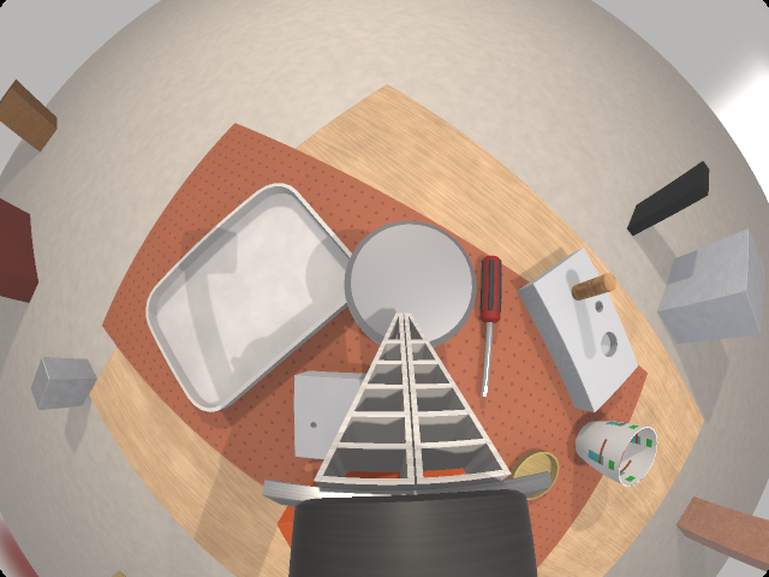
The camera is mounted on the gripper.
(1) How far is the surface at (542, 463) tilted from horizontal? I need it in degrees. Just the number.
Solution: 1
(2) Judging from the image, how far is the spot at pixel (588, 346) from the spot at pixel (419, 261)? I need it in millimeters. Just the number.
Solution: 196
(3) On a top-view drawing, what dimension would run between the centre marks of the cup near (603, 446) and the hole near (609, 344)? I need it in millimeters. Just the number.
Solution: 107
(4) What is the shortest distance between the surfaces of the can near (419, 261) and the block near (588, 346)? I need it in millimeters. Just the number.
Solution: 81
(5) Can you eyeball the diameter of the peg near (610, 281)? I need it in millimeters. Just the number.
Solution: 15
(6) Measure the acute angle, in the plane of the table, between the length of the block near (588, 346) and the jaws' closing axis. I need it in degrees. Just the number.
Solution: 60
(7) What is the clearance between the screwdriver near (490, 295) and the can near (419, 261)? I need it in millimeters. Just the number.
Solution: 36
